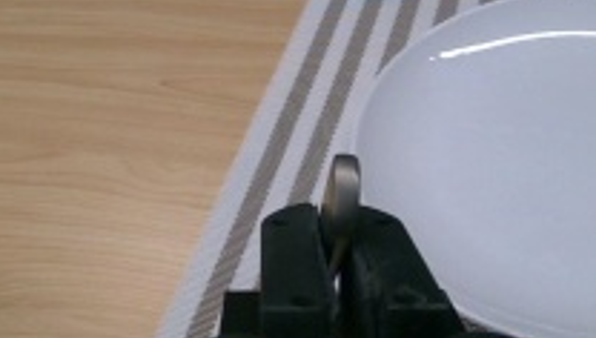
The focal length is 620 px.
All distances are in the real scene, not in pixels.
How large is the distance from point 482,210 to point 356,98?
0.324 feet

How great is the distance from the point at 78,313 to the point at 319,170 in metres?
0.136

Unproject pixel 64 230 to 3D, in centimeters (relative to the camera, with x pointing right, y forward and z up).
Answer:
(-12.4, 32.3, -3.3)

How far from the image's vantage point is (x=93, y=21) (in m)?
0.441

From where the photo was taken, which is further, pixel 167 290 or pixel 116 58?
pixel 116 58

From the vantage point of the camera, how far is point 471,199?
0.282 m

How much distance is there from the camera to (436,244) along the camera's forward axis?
26.5 cm

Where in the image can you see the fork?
[339,184]

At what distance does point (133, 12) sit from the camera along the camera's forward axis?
17.24 inches

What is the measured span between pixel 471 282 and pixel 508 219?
0.127 ft

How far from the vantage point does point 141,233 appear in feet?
1.025

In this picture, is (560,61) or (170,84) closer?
(560,61)

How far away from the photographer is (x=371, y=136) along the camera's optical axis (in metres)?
0.302

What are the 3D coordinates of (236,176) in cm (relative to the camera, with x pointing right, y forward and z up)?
(-3.2, 32.3, -0.4)

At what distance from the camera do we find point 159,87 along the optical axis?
0.381 m

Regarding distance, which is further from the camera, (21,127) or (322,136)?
(21,127)

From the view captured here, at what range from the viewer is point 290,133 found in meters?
0.335

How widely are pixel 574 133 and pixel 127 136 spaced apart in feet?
0.774
